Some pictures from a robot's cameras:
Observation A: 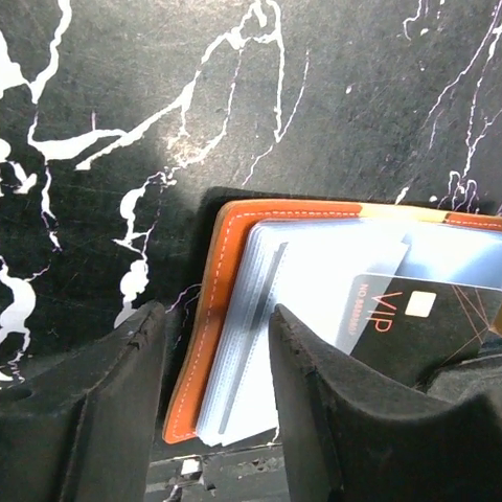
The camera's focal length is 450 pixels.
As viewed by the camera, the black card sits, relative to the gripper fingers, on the right.
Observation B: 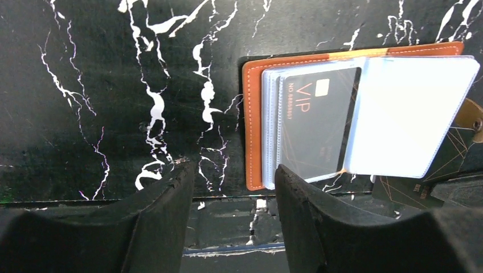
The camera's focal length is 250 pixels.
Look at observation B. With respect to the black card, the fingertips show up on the left side of the frame.
